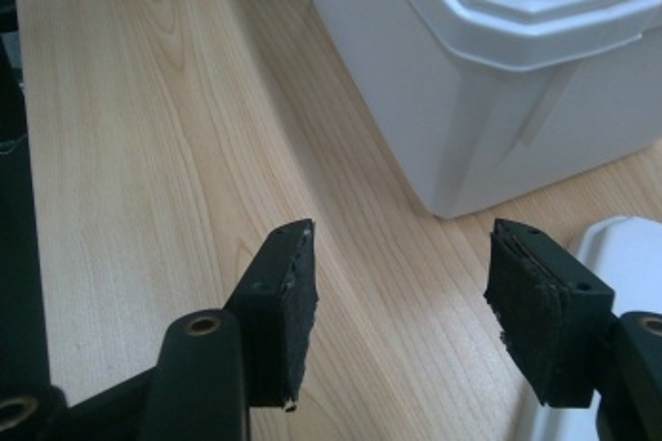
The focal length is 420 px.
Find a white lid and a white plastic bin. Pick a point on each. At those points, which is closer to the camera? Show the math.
White lid: pixel (518, 35), depth ≈ 10.1 cm
White plastic bin: pixel (518, 90), depth ≈ 12.5 cm
Comparison: 10.1 < 12.5
Closer: white lid
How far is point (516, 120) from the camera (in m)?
0.14
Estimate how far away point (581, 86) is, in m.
0.14
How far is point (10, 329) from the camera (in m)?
0.26
